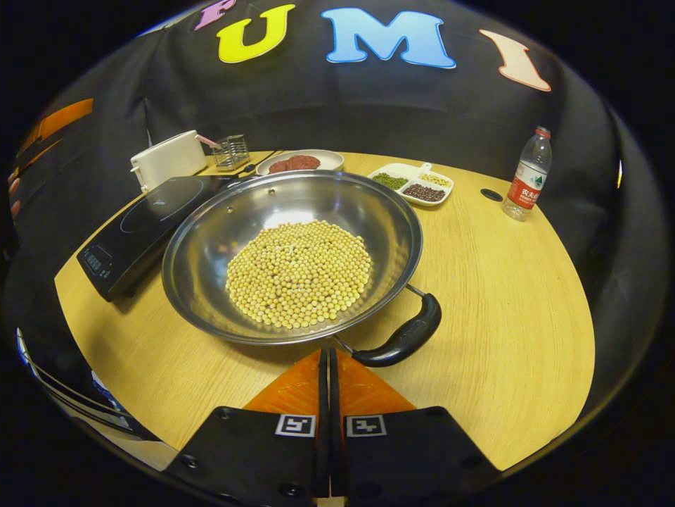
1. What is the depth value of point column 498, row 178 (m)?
0.517 meters
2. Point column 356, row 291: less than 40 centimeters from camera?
Yes
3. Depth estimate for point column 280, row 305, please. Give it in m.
0.218 meters
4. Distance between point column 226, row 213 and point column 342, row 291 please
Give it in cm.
19.5 centimeters
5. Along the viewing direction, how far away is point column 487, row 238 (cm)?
30.6 centimeters
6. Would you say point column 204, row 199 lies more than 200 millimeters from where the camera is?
Yes
